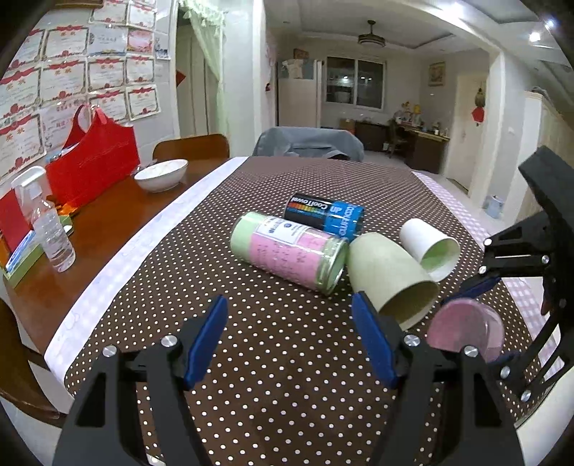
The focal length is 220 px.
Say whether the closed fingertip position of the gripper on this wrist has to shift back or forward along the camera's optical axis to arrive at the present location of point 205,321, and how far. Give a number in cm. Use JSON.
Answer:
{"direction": "back", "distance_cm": 4.2}

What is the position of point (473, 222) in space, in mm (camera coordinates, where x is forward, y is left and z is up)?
(402, -461, 43)

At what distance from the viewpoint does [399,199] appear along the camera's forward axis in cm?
47.4

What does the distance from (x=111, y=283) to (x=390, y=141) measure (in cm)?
492.4

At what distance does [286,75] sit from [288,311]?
3877mm

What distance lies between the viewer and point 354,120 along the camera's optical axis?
421.0cm

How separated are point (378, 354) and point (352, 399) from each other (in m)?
0.112

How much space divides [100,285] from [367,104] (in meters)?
5.251

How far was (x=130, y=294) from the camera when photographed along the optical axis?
23.4 cm

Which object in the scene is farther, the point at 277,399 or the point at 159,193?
the point at 159,193

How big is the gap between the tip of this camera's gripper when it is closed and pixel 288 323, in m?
0.100

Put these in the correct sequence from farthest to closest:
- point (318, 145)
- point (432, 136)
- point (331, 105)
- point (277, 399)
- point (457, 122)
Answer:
1. point (331, 105)
2. point (432, 136)
3. point (457, 122)
4. point (318, 145)
5. point (277, 399)

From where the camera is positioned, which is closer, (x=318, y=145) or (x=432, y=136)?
(x=318, y=145)

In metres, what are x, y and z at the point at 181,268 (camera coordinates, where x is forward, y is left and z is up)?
(0.281, 0.148, -0.040)

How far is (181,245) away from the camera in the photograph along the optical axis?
1.074 feet

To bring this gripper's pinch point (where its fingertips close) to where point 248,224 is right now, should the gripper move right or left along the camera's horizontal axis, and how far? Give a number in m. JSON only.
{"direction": "left", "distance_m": 0.047}

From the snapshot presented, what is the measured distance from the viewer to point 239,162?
0.697 metres

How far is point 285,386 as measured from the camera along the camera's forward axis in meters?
0.159

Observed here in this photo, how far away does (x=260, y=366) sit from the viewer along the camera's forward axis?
0.576 ft

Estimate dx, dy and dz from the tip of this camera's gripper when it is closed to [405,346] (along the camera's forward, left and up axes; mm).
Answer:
(-59, -47, -8)

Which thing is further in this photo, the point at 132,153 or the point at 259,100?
the point at 259,100

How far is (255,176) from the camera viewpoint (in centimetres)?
57.7

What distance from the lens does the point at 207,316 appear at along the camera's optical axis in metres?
0.092

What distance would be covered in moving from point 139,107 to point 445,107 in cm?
446.5

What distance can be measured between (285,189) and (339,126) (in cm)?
470.4

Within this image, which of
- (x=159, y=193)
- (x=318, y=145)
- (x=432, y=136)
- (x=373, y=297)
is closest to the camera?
(x=373, y=297)

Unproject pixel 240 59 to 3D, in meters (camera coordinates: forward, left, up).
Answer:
(1.675, 0.485, 1.863)
